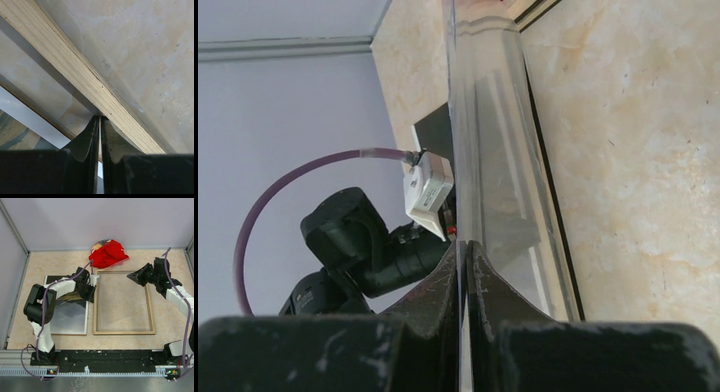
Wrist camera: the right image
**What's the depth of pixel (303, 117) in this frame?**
79.0 centimetres

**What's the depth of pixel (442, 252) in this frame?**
34.9 centimetres

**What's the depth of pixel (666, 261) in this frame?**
27.8 centimetres

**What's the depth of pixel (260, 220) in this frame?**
74.4 centimetres

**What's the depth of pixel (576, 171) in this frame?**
34.5 centimetres

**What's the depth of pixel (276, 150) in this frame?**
76.4 centimetres

